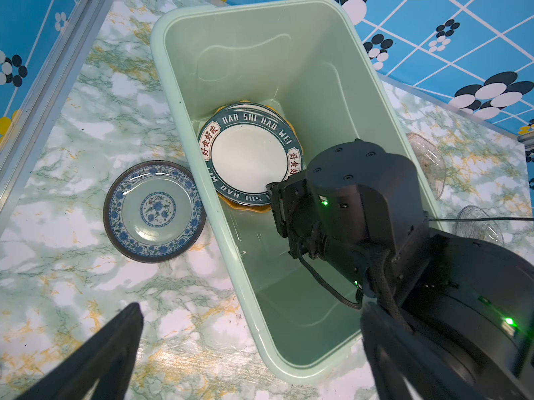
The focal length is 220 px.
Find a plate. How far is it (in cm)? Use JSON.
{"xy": [153, 209], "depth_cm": 36.8}
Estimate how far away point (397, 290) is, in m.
0.151
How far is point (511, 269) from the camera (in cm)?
13.3
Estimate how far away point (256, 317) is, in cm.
19.9
